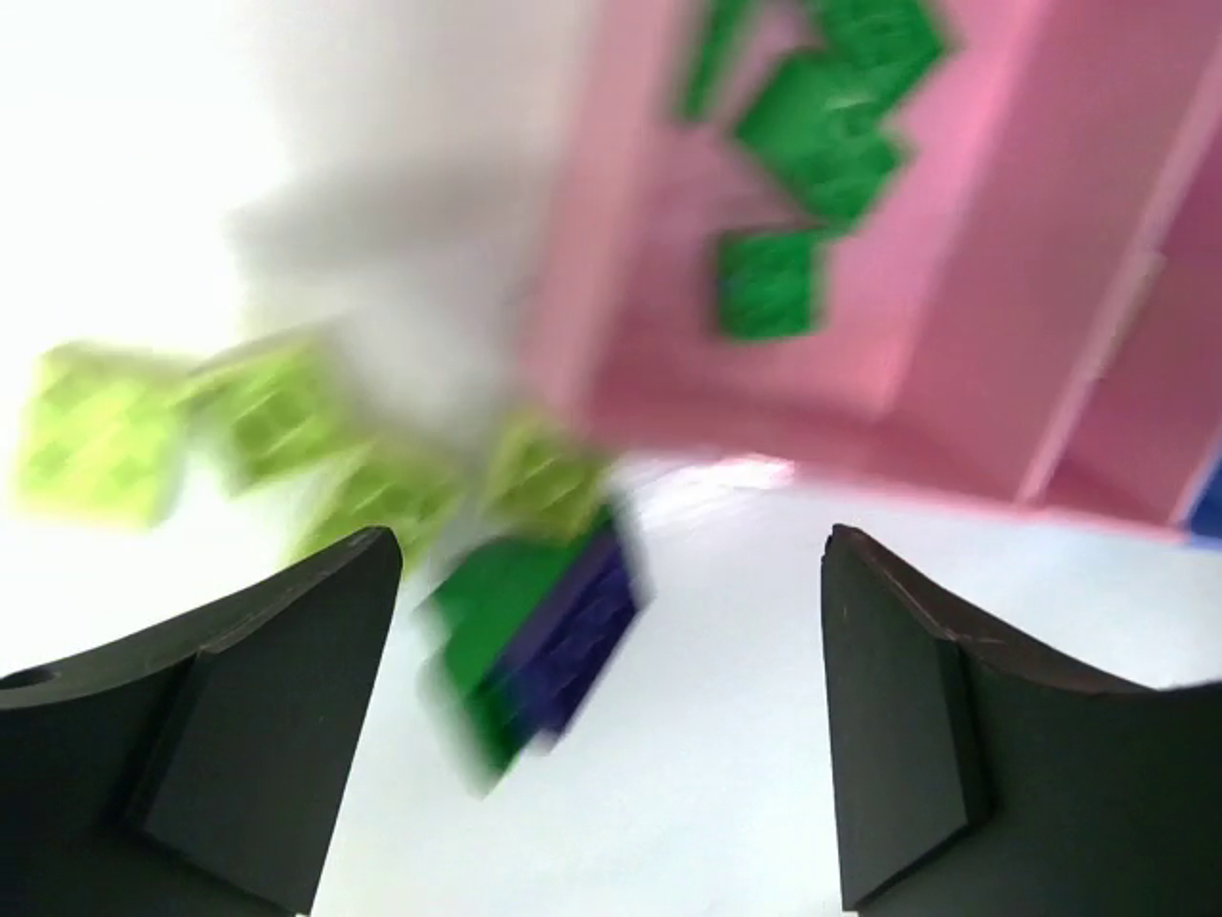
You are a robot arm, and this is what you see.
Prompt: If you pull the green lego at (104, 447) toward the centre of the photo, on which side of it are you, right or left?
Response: right

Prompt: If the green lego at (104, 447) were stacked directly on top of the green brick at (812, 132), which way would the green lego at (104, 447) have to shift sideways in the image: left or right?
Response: right

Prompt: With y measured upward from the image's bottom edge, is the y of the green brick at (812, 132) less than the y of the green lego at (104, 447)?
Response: no

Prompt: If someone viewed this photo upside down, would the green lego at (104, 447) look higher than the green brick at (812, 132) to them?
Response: yes

